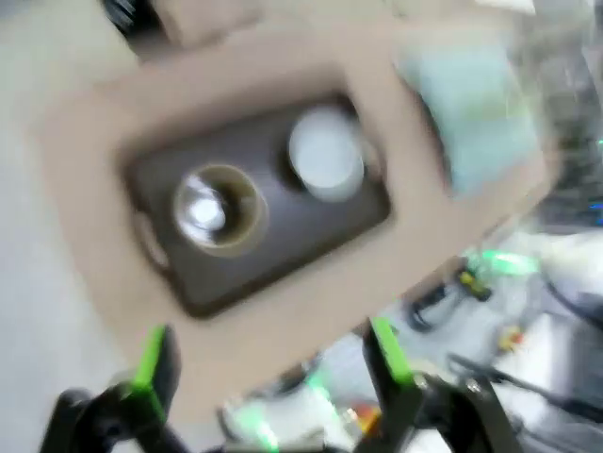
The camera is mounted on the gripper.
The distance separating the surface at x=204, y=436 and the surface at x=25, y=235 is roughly 55.3 cm.
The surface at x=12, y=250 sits 38.9 cm from the camera.
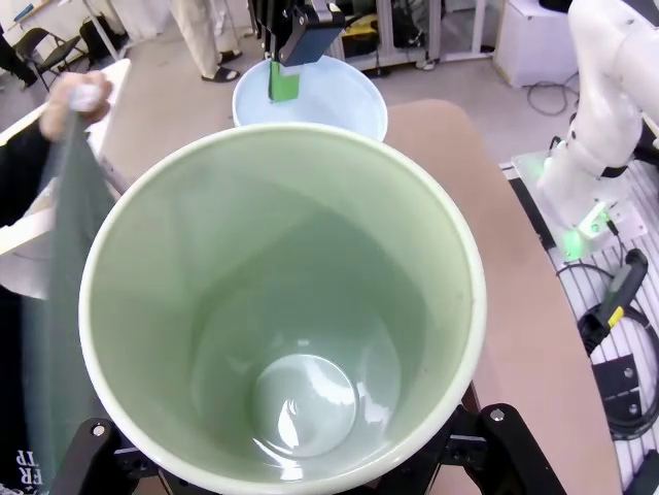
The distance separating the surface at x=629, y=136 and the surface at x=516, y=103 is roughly 162.0 cm.
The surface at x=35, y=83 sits 301.9 cm from the camera.
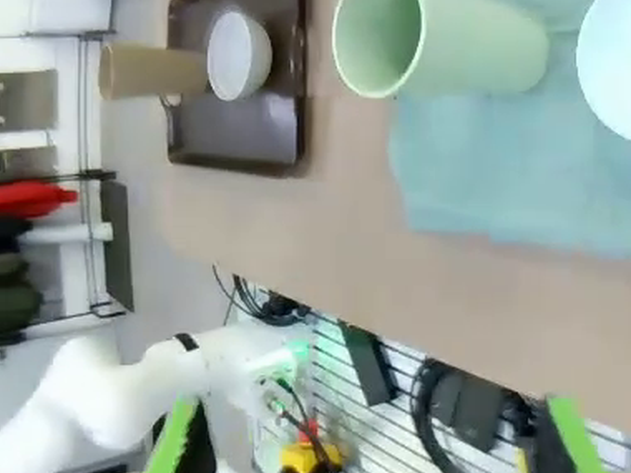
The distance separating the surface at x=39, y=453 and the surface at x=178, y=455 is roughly 86.3 cm.
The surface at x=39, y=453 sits 82.4 cm from the camera.
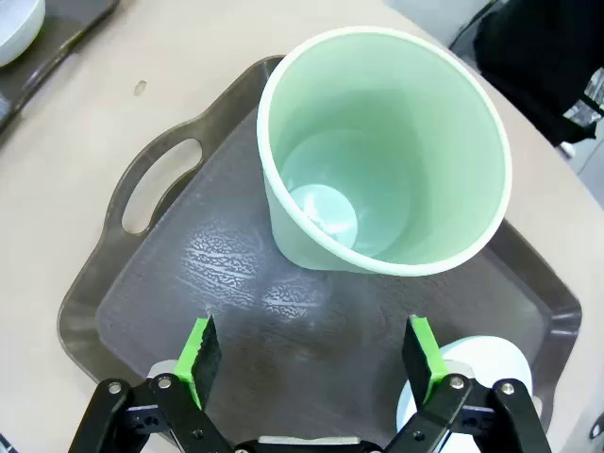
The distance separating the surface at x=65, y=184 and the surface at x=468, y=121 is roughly 29.3 cm.
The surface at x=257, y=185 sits 25.4 cm from the camera.
